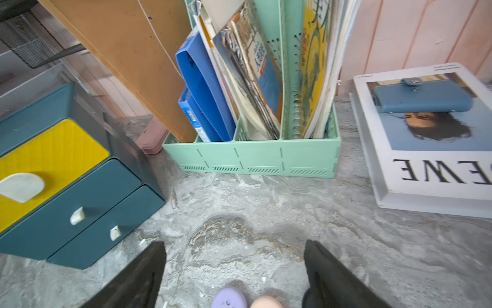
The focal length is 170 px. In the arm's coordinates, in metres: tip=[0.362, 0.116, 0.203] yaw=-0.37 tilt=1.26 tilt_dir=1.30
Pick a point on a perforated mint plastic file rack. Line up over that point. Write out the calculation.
Perforated mint plastic file rack: at (286, 156)
Going straight down, the gripper lands at: (280, 298)
Error right in the picture ≈ 0.045 m
Error up in the picture ≈ 0.168 m
Picture right, in the arm's axes = (cos(yaw), sin(yaw)) = (cos(-0.37), sin(-0.37)) = (0.932, -0.362)
Picture up, in the arm's axes = (-sin(yaw), cos(yaw)) = (0.362, 0.932)
Move = error right × picture right + error up × picture up = 0.045 × (0.932, -0.362) + 0.168 × (0.362, 0.932) = (0.103, 0.140) m
Goal = tip + move = (0.362, 0.116) + (0.103, 0.140) = (0.465, 0.256) m
Length of the move = √(0.103² + 0.140²) = 0.174 m
Already lined up (within 0.02 m)? 0.174 ≥ 0.02, so no
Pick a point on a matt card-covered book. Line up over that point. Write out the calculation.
Matt card-covered book: at (422, 110)
Going straight down, the gripper lands at: (280, 298)
Error right in the picture ≈ 0.269 m
Error up in the picture ≈ 0.208 m
Picture right, in the arm's axes = (cos(yaw), sin(yaw)) = (cos(-0.37), sin(-0.37)) = (0.932, -0.362)
Picture up, in the arm's axes = (-sin(yaw), cos(yaw)) = (0.362, 0.932)
Move = error right × picture right + error up × picture up = 0.269 × (0.932, -0.362) + 0.208 × (0.362, 0.932) = (0.326, 0.096) m
Goal = tip + move = (0.362, 0.116) + (0.326, 0.096) = (0.688, 0.212) m
Length of the move = √(0.326² + 0.096²) = 0.340 m
Already lined up (within 0.02 m)? 0.340 ≥ 0.02, so no
